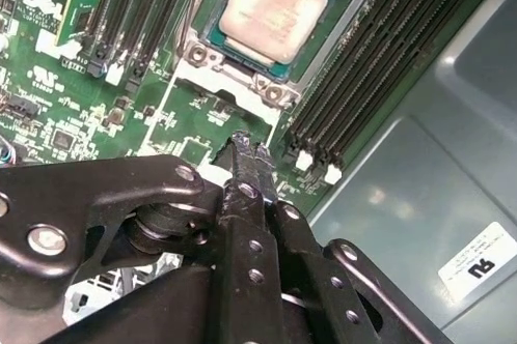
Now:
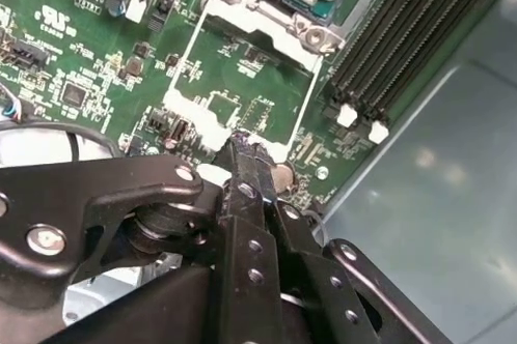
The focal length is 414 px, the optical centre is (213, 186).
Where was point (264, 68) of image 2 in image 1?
[231, 118]
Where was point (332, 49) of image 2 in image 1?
[290, 103]
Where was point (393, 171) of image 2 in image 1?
[347, 208]
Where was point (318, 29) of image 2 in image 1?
[276, 87]
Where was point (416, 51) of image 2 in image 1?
[365, 103]
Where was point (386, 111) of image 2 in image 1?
[341, 154]
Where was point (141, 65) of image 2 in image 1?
[122, 116]
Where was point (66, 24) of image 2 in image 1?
[55, 81]
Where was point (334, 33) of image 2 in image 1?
[291, 89]
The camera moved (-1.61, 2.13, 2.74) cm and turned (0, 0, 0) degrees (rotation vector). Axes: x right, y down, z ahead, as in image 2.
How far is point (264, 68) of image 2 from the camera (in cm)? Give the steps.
Same point in image 1: (231, 118)
Lens distortion: small
Corrected for the turn = (231, 118) rotated by (0, 0, 0) degrees = (231, 118)
Disparity in y = 118 - 68 = 50 px
Pixels from centre = 118 - 186 = -68 px
Depth = (focal length · move down - pixels from centre · move ahead) / disparity = (414 · 2.13 - (-68) · 2.74) / 50 = (881.82 - (-186.32)) / 50 = 1068.14 / 50 = 21.4 cm
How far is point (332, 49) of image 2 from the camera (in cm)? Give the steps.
Same point in image 1: (290, 103)
Lens distortion: small
Corrected for the turn = (290, 103) rotated by (0, 0, 0) degrees = (290, 103)
Disparity in y = 103 - 49 = 54 px
Pixels from centre = 103 - 186 = -83 px
Depth = (focal length · move down - pixels from centre · move ahead) / disparity = (414 · 2.13 - (-83) · 2.74) / 54 = (881.82 - (-227.42)) / 54 = 1109.24 / 54 = 20.5 cm
